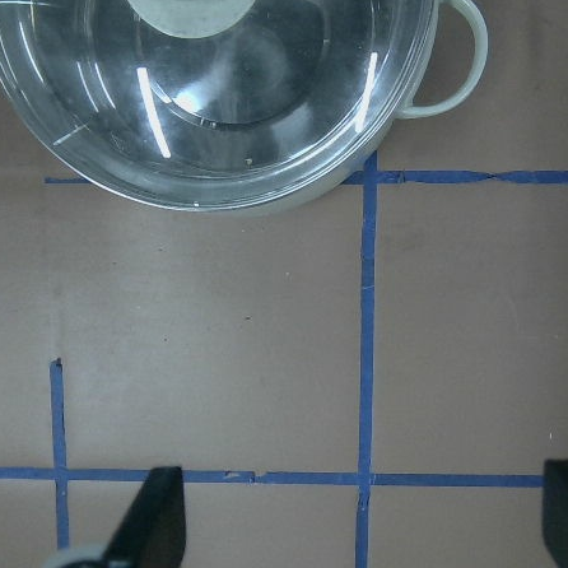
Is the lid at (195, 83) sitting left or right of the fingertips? left
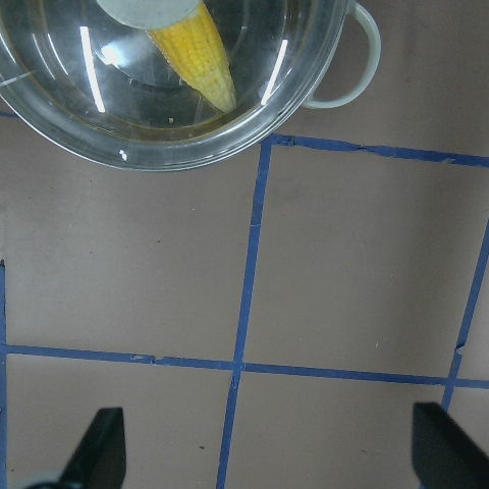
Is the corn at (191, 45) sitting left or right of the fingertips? left
